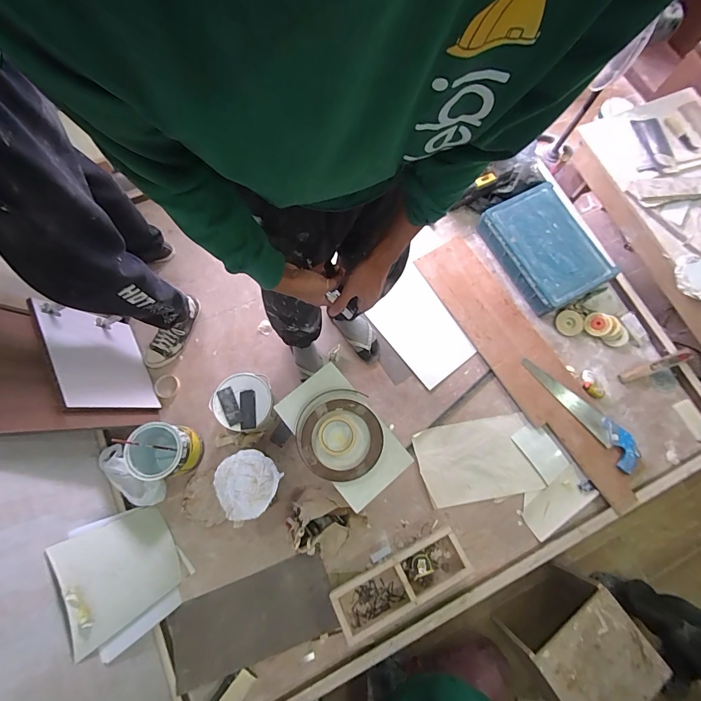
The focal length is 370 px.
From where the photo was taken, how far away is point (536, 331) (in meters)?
1.447

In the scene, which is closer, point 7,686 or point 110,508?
point 7,686

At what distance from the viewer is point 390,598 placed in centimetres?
114.0

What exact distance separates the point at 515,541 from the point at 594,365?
738 millimetres

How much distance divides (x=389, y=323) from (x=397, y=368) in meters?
0.198

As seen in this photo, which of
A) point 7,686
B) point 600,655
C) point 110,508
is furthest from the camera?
point 600,655

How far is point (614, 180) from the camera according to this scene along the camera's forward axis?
1.515m

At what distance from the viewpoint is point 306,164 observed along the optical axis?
351 millimetres

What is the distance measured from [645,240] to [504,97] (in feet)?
5.233

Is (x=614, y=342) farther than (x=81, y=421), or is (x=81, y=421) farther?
(x=614, y=342)

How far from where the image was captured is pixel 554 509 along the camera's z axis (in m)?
1.270

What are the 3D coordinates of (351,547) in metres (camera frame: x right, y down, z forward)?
(0.002, 0.646, 1.198)

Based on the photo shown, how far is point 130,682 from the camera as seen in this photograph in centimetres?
92.5

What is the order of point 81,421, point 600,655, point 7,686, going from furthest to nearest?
point 600,655 > point 81,421 > point 7,686

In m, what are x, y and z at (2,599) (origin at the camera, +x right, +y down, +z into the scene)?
(-0.679, 0.487, 0.715)

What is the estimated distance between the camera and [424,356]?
4.641ft

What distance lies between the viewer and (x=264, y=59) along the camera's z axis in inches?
9.28

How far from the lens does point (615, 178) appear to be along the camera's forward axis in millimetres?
1516

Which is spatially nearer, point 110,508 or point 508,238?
point 110,508

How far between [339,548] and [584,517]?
842mm

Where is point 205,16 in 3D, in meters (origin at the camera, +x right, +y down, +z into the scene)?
(-0.081, -0.187, 0.205)

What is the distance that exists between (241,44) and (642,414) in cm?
173.0

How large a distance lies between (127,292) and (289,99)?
925 mm
